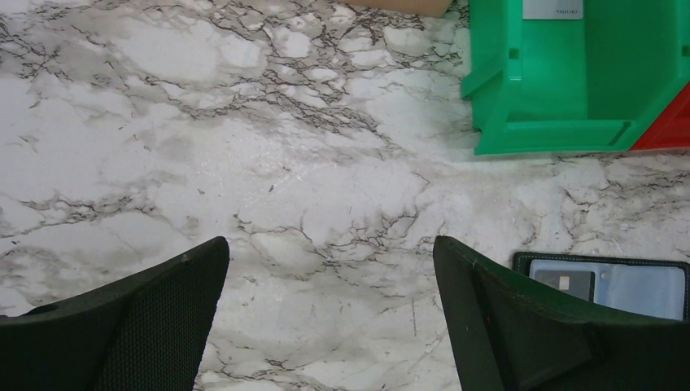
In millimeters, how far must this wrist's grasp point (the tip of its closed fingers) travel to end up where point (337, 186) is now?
140

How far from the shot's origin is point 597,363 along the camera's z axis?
0.182ft

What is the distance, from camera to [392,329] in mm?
289

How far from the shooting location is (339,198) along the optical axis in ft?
0.938

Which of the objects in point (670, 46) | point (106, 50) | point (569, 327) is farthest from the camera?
point (106, 50)

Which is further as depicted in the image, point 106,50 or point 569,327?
point 106,50

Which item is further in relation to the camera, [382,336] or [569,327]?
[382,336]

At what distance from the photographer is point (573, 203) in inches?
11.72

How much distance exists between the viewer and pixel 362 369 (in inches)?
11.35

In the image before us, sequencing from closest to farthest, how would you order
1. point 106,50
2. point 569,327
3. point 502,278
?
point 569,327 → point 502,278 → point 106,50

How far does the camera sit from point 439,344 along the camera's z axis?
0.958ft

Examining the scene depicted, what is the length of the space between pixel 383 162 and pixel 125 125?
0.207 metres

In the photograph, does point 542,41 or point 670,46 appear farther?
point 542,41

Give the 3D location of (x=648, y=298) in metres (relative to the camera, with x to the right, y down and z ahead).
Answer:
(0.251, 0.082, 0.292)

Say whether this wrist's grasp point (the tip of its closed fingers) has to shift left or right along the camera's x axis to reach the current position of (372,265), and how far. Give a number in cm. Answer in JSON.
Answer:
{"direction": "right", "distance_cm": 2.7}

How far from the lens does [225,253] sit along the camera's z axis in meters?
0.147

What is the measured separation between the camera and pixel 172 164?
0.278 metres

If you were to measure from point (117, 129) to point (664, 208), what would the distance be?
1.511 ft

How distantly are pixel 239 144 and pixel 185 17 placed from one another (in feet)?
0.359

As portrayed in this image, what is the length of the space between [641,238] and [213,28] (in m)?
0.399

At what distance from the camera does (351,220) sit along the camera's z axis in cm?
28.7

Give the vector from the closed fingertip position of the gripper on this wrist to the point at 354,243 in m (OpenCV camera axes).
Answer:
(0.012, 0.017, 0.138)

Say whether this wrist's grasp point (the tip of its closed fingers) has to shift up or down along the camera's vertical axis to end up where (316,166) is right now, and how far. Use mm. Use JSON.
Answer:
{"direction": "up", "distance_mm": 45}

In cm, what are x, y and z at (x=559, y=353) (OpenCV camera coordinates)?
(3.9, 2.8, 6.4)

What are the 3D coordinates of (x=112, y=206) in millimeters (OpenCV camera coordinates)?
(-186, 5, 276)

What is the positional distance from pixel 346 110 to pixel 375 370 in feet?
0.701

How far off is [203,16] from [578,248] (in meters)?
0.364
